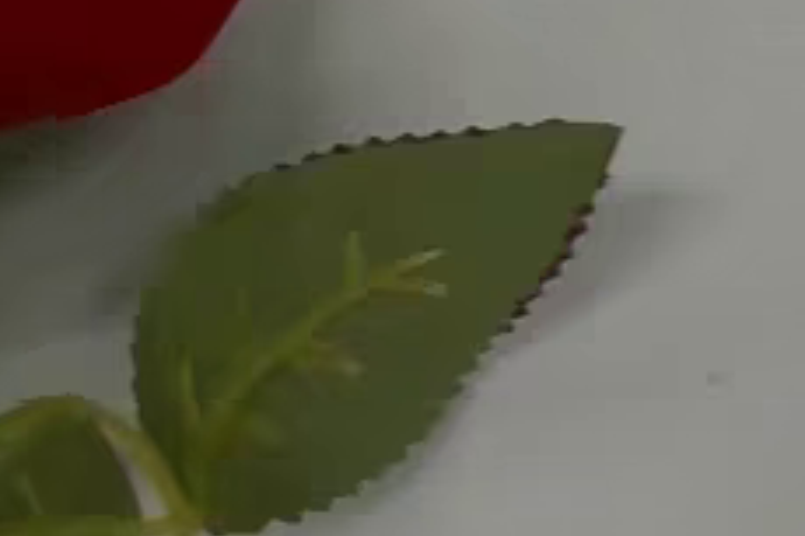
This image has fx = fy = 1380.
The real-world length of the curling leaf at (288, 345) comes to approximately 5.1 cm.
The curling leaf at (288, 345) sits 13.3 cm from the camera.
